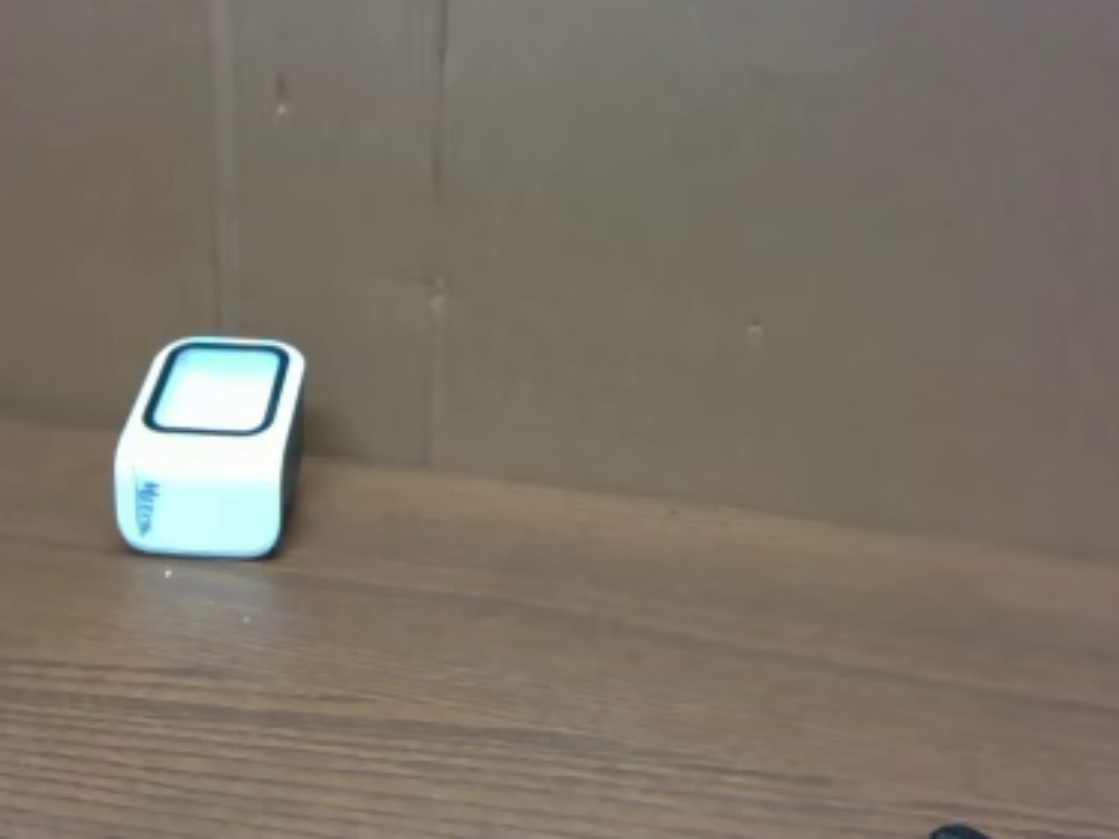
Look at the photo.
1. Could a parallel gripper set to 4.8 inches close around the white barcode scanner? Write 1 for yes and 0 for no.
1
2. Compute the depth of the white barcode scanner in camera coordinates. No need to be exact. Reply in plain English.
The depth is 21 inches.
